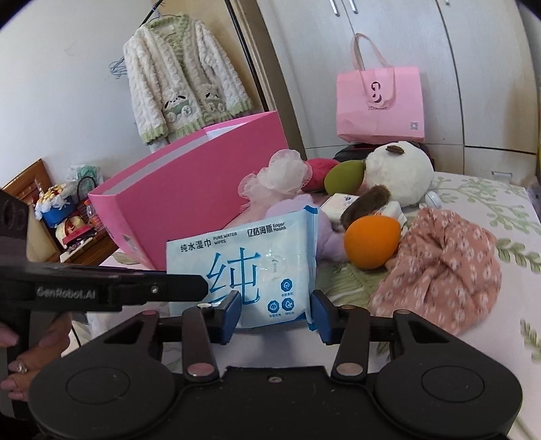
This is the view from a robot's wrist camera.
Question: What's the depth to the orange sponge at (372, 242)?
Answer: Maybe 174 mm.

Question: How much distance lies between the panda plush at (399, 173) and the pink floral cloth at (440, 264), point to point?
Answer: 118 mm

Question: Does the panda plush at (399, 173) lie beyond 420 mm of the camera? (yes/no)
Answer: no

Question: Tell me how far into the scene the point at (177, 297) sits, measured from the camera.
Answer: I'd estimate 138 mm.

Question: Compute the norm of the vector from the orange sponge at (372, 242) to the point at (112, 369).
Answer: Straight line: 172 mm.

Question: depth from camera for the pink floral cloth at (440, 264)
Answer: It's roughly 134 mm from the lens.

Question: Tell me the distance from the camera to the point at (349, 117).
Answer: 775 mm, roughly.

